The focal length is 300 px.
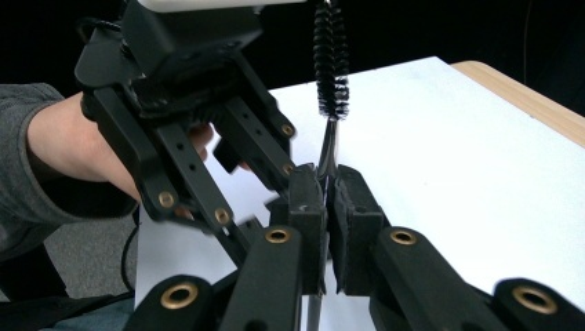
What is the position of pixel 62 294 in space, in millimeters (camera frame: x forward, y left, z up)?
(445, 343, -193)

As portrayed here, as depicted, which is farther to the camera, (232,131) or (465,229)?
(465,229)

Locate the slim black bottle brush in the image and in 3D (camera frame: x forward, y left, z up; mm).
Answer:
(331, 62), at (89, -12, 30)

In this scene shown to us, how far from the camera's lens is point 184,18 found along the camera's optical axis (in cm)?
10.5

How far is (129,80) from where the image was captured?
12.3cm

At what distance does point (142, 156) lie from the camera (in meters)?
0.117

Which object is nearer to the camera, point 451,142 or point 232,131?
point 232,131

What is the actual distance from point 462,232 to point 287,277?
27.7cm

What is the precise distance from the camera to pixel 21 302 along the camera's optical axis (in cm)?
36.3

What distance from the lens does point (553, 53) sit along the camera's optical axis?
1130 mm

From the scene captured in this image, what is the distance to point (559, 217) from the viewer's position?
28.4 centimetres

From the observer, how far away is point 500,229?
0.911 ft

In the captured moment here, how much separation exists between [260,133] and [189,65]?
0.148ft

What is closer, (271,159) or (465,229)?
(271,159)

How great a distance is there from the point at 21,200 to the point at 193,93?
143mm

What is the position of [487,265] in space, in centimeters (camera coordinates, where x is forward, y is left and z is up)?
(25.3, -16.6, -8.5)

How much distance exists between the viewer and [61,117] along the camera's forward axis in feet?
0.564

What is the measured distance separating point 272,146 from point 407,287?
10.7 cm
